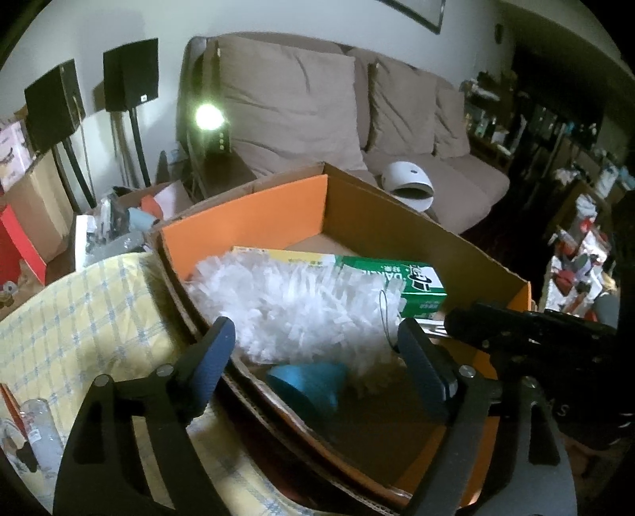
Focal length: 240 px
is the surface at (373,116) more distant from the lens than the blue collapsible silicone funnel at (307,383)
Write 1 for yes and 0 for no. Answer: 1
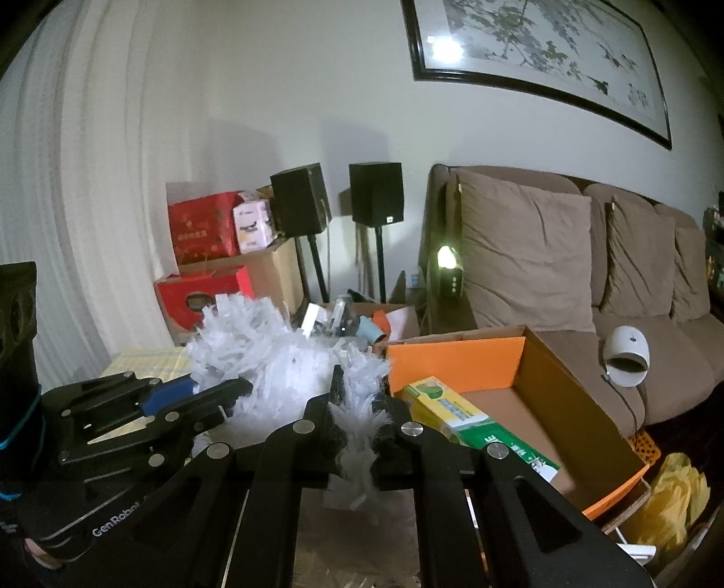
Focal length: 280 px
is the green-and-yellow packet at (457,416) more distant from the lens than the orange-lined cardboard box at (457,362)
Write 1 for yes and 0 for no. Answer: 0
